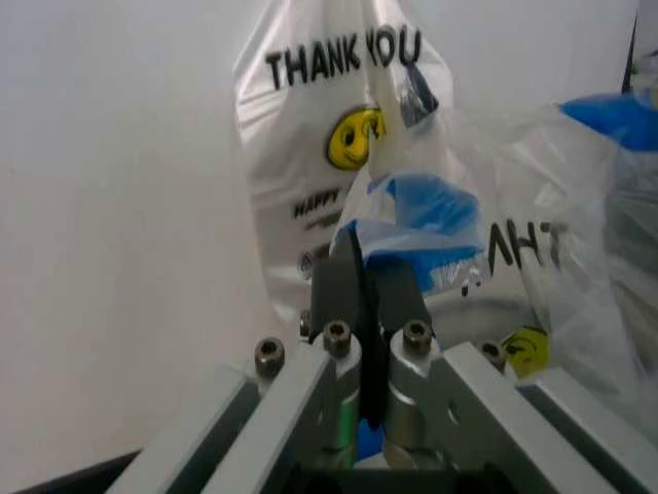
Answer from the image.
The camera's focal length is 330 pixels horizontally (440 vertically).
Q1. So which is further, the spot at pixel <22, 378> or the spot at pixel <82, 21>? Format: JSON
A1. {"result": "spot at pixel <22, 378>"}

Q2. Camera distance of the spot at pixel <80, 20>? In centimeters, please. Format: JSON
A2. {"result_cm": 34.4}

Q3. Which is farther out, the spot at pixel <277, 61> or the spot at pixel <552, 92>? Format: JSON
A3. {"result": "spot at pixel <552, 92>"}

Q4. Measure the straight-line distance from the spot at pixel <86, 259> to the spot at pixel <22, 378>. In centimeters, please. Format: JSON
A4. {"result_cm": 15.2}

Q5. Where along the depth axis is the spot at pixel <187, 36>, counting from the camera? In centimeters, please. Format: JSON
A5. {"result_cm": 37.5}

